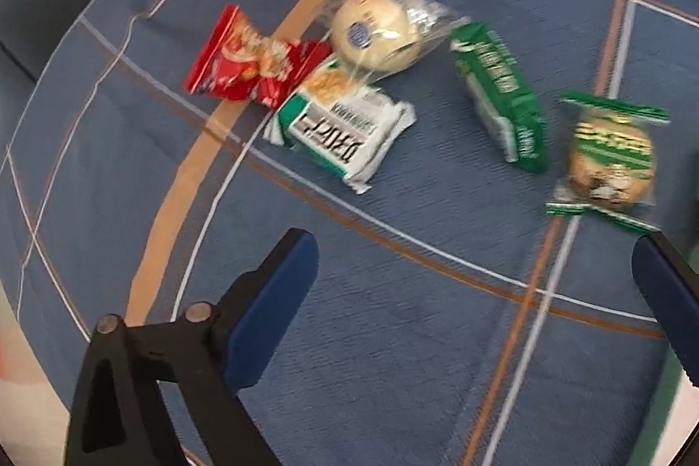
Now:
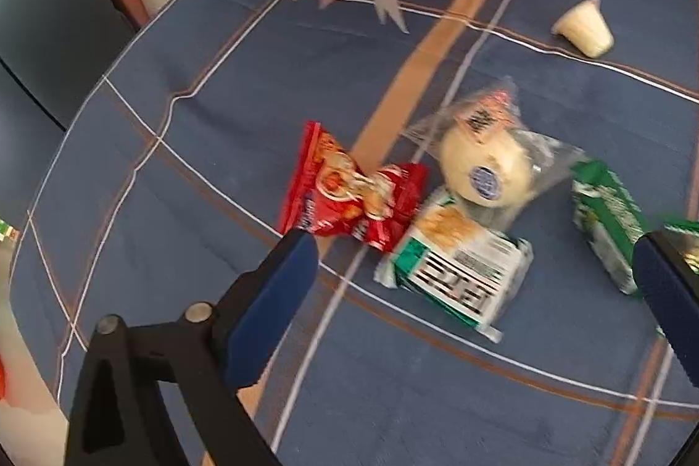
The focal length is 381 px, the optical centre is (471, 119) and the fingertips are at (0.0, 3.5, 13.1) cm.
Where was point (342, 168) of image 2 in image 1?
[245, 33]
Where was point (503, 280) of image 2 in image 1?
[374, 131]
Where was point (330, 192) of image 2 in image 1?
[231, 54]
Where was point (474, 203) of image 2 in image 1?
[355, 63]
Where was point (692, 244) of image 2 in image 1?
[587, 113]
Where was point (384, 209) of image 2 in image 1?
[278, 70]
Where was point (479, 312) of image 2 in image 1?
[347, 160]
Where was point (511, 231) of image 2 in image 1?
[393, 92]
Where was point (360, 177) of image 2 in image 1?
[258, 39]
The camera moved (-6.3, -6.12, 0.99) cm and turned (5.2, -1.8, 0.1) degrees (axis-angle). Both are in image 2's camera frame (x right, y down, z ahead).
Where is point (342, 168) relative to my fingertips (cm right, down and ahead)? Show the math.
In image 1: (245, 33)
Lens distortion: too large to triangulate
Estimated depth: about 19.9 cm
Right of the camera: about -7.1 cm
Down from the camera: about 2.7 cm
From the fingertips = (right, down, depth) - fingertips = (-7.1, 2.7, 19.9) - (0.0, 3.5, 13.1) = (-7.1, -0.8, 6.8) cm
If I closed now, would that point be between the fingertips? no
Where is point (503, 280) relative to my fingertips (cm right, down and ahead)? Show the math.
In image 1: (374, 131)
Lens distortion: small
With the camera's turn undone = (374, 131) rotated by (-5.2, 1.8, -0.1) degrees = (386, 166)
Disparity in x = 386 - 503 = -117 px
Pixels from centre = 386 - 471 = -85 px
Depth = (focal length * move right - pixels from centre * move ahead) / disparity = (381 * (-6.3) - (-85) * 0.99) / (-117) = (-2400.3 - (-84.15)) / (-117) = -2316.15 / (-117) = 19.8 cm
Right of the camera: about 1.8 cm
Down from the camera: about 8.9 cm
From the fingertips = (right, down, depth) - fingertips = (1.8, 8.9, 19.8) - (0.0, 3.5, 13.1) = (1.8, 5.4, 6.7) cm
If I closed now, would that point be between the fingertips? no
